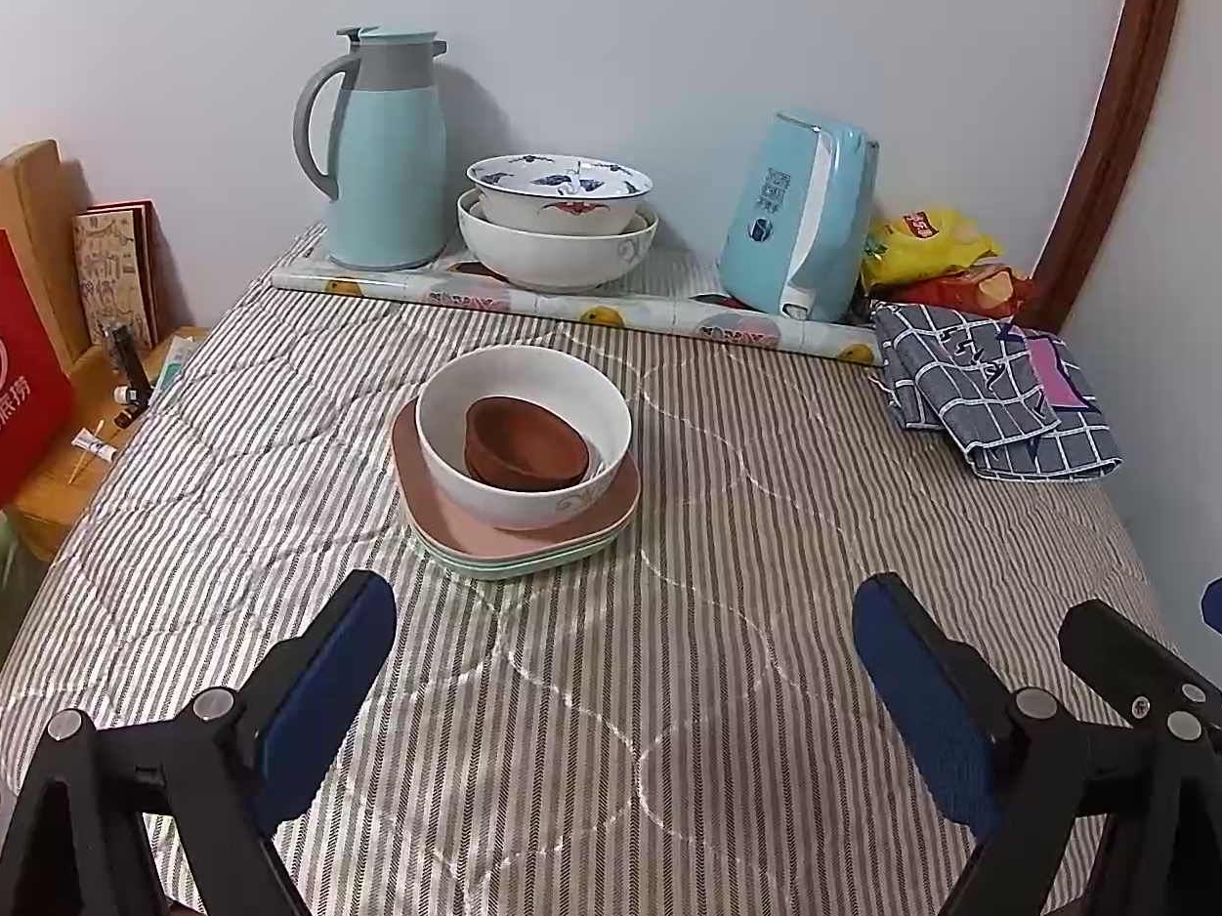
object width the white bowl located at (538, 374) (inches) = 4.6
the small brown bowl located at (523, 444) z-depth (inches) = 13.5
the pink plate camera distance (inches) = 13.1
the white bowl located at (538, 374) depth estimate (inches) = 14.7
